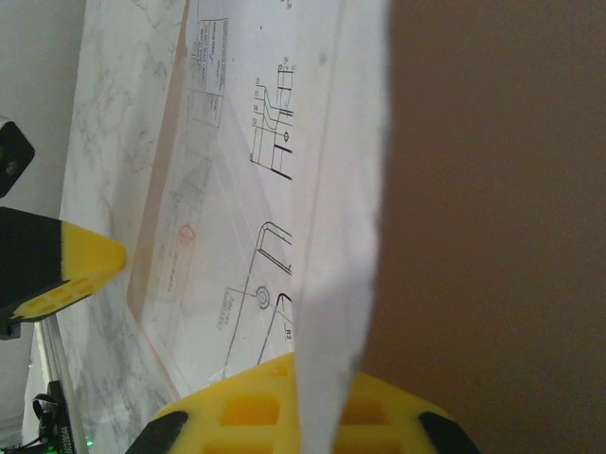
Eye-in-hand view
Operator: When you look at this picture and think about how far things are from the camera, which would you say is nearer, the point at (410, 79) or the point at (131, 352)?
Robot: the point at (410, 79)
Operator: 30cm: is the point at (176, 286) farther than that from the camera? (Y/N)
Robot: N
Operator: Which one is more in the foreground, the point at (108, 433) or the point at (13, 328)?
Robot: the point at (13, 328)
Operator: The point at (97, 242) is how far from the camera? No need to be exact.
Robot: 22cm
